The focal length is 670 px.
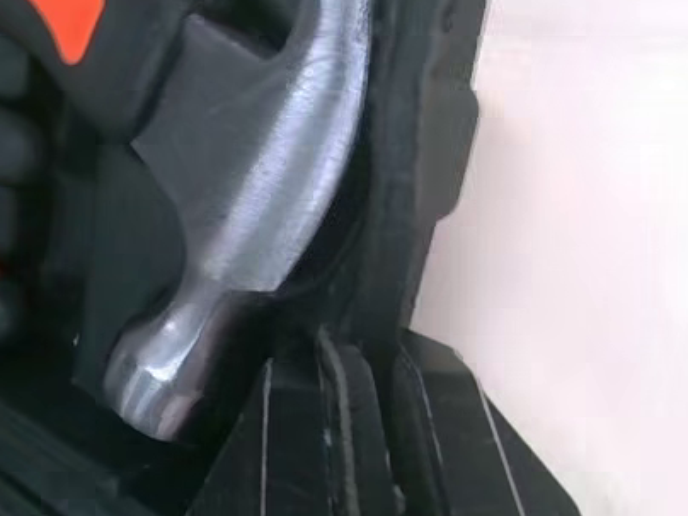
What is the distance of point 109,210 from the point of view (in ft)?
0.410

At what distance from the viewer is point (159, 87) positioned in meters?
0.099

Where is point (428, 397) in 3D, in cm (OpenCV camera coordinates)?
(0.9, 1.5, 7.2)

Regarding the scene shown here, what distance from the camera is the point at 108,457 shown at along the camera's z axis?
114mm

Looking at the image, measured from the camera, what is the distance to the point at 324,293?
0.312 ft

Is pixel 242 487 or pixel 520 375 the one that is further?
pixel 520 375

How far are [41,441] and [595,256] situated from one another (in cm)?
11.1

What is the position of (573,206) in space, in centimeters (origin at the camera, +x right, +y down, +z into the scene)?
(4.7, -1.0, 14.1)

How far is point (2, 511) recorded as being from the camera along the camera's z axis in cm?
12.3

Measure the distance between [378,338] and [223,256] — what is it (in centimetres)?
2.5

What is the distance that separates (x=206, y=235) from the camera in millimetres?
94

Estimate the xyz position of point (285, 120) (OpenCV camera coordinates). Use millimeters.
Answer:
(-8, -17, 85)

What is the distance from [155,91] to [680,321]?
3.90 inches

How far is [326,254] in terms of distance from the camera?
0.091 m

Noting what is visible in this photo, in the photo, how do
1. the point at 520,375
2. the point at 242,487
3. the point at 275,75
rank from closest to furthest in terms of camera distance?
the point at 242,487 < the point at 275,75 < the point at 520,375

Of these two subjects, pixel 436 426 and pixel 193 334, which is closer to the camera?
pixel 436 426

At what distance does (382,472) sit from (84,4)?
85mm

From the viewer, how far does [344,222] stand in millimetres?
89

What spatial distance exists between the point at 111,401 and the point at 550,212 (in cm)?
9.4

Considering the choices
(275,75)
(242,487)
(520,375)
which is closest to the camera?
(242,487)

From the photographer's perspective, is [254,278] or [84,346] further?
[84,346]

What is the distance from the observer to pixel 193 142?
0.096 meters

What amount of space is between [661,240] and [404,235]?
0.074m
